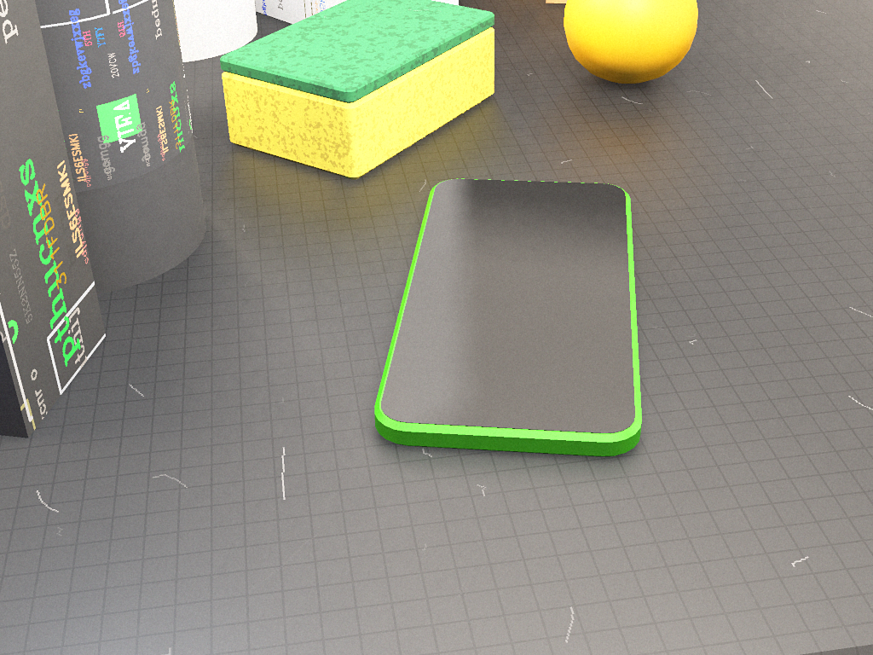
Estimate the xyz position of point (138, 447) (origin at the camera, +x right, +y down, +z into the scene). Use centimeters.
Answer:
(-8.7, 3.5, 34.3)

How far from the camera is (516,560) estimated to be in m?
0.301

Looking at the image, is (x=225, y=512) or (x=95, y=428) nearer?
(x=225, y=512)

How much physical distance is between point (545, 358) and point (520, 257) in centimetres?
6.2

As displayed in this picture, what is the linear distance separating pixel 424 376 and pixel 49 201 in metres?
0.123

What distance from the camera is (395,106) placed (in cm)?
49.1

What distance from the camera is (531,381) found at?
13.86 inches

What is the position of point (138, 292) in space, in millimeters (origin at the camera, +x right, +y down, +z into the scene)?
(-105, -13, 416)

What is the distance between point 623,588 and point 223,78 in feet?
0.989

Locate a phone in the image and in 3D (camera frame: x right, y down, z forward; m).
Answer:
(517, 323), at (0.026, -0.001, 0.379)

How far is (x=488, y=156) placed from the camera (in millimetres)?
503

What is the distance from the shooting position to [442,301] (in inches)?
15.39

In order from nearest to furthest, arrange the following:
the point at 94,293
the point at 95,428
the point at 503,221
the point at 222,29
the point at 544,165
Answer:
the point at 95,428
the point at 94,293
the point at 503,221
the point at 544,165
the point at 222,29

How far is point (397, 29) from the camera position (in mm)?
521

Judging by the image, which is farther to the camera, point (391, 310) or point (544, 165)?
point (544, 165)

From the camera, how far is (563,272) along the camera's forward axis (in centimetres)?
40.5

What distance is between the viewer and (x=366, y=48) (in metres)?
0.502

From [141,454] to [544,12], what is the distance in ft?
1.345
